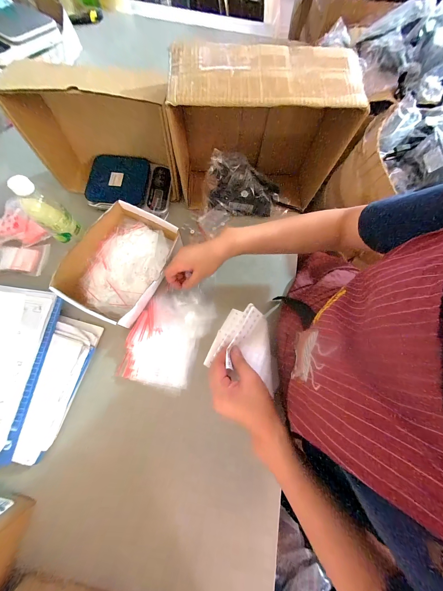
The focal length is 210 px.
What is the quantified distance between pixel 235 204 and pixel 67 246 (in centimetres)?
40.8

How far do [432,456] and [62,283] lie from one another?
1.870 feet

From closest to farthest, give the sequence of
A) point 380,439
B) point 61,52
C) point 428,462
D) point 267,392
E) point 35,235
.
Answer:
point 428,462, point 380,439, point 267,392, point 35,235, point 61,52

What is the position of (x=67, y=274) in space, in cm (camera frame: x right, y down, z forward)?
(-32.7, -4.4, 43.9)

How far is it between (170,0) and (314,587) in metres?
2.915

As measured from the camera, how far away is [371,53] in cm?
61.2

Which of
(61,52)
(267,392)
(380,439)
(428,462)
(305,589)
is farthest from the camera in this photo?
(61,52)

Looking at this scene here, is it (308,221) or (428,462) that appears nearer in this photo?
(428,462)

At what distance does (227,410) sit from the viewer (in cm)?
28.6

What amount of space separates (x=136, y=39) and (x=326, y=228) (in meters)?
1.178

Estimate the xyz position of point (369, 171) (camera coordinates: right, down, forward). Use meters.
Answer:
(0.340, -0.286, 0.477)

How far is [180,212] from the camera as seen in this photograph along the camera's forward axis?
0.535 metres

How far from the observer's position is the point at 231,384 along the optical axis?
298mm

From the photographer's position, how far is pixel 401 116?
523 mm

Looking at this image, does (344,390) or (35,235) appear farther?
(35,235)

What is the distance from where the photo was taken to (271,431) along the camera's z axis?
28.0 centimetres

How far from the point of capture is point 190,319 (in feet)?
1.463

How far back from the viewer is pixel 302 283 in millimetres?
476

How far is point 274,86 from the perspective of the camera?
31.3cm

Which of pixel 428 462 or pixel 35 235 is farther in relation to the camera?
pixel 35 235

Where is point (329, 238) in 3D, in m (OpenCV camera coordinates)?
(0.198, -0.105, 0.379)

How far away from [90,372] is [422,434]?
0.492m

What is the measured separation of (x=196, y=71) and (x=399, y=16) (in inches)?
29.60
